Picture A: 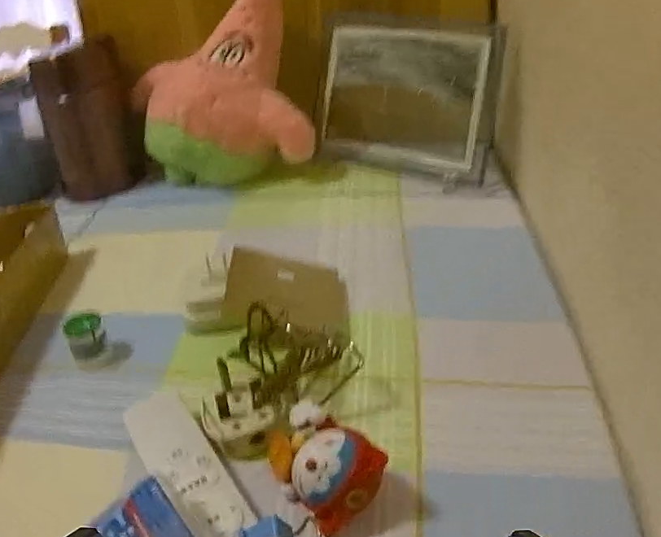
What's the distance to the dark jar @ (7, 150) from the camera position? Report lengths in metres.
roughly 0.701 m
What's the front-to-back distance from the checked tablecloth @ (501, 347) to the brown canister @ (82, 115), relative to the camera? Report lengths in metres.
roughly 0.248 m
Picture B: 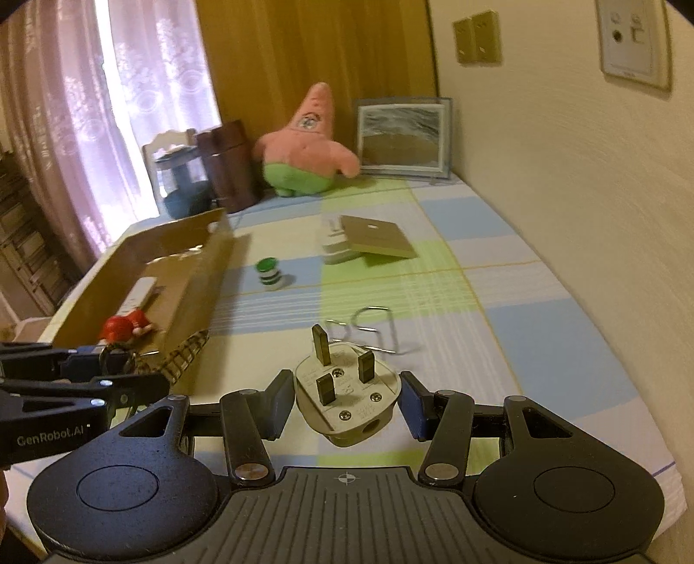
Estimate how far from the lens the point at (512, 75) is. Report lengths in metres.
roughly 0.321 m
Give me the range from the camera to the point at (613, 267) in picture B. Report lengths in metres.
roughly 0.235 m
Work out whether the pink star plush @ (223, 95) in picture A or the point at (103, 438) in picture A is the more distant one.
the pink star plush @ (223, 95) in picture A
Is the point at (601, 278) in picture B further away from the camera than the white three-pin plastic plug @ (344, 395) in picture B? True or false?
true
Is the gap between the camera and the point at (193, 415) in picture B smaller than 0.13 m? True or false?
true
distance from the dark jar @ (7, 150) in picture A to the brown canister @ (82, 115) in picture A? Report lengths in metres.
roughly 0.133 m
